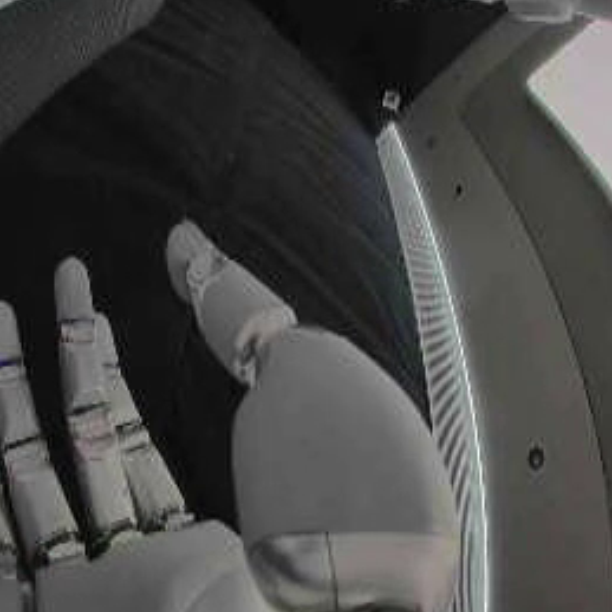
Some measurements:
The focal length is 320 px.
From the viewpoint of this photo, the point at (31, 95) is 259 millimetres away.
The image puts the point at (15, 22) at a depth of 159 millimetres.
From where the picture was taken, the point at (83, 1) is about 260 millimetres away.
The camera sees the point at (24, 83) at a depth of 229 millimetres.
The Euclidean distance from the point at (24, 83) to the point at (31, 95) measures 36 millimetres.
